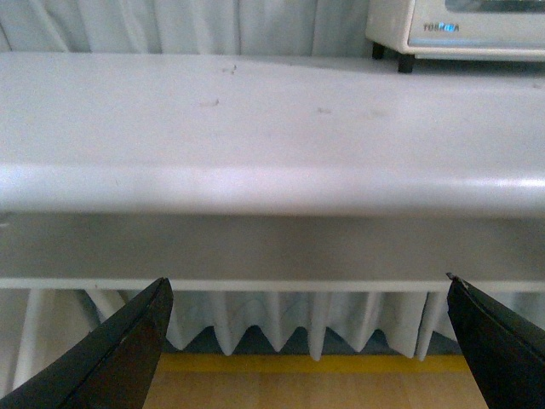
Prompt: The point at (193, 53) is how far from the camera? Reply in plain English.
Response: Estimated at 54.6 centimetres.

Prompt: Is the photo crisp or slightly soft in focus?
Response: Slightly soft

Prompt: how far is the point at (332, 43) from the Toshiba lettering at pixel (446, 27) in real life
Reply in plain English.
Response: About 18.9 centimetres apart.

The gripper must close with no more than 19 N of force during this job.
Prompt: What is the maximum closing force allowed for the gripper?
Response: The gripper may close with at most 19 N of force.

Prompt: What's the front-to-back distance from the point at (106, 360) to the point at (111, 183), relative to the camera? Reply in plain English.
Response: The point at (111, 183) is 14.0 centimetres farther back.

Prompt: Tell me if the Toshiba lettering at pixel (446, 27) is farther away than the point at (91, 393).
Response: Yes

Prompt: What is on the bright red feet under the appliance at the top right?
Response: The feet are black, not red, and the pale appliance's body rests on them.

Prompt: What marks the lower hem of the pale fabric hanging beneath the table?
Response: Pointed, zigzag-like scallops

